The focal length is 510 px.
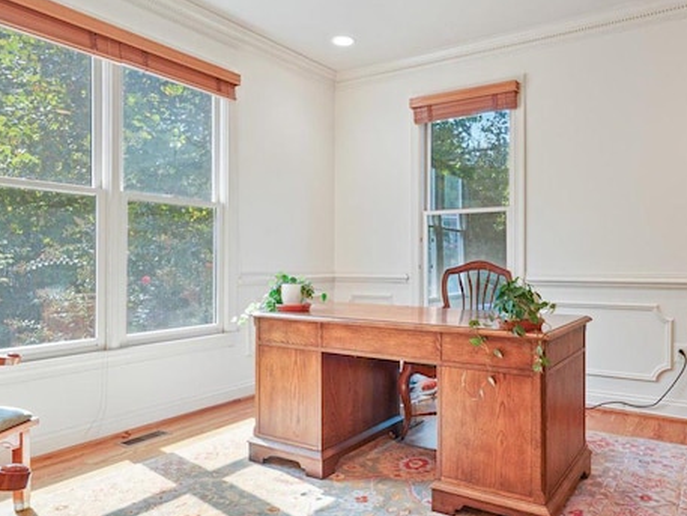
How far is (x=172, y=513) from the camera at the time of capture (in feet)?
7.05

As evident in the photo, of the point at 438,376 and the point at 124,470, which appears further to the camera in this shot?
the point at 124,470

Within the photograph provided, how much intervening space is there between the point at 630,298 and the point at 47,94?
3.72 metres

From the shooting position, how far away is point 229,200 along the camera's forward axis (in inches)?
151

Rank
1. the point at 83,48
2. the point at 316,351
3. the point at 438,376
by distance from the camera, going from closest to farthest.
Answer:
the point at 438,376, the point at 316,351, the point at 83,48

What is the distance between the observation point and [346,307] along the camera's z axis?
277cm

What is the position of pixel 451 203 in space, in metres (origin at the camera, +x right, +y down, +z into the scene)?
(0.90, -0.45, 4.19)

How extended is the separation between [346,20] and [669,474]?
3.38 metres

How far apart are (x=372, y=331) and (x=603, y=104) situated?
2448 millimetres

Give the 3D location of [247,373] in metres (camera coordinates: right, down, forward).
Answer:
(-0.71, 0.87, 3.98)

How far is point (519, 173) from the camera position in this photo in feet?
12.3

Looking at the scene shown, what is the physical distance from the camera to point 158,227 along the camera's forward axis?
3.47 m

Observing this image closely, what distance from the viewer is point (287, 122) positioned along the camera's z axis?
4.33m

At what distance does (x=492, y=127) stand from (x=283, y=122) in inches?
66.6

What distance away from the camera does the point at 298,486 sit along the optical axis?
2344 mm

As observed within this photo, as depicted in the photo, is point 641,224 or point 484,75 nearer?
point 641,224

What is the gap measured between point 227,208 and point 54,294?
1245 millimetres

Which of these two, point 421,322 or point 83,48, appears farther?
point 83,48

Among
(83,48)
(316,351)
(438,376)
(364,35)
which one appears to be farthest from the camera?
(364,35)

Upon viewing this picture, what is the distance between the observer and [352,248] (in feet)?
15.5

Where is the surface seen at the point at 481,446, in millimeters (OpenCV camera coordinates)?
(544, 735, 1967)

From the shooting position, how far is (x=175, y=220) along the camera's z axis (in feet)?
11.7

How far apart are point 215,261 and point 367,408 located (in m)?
1.66
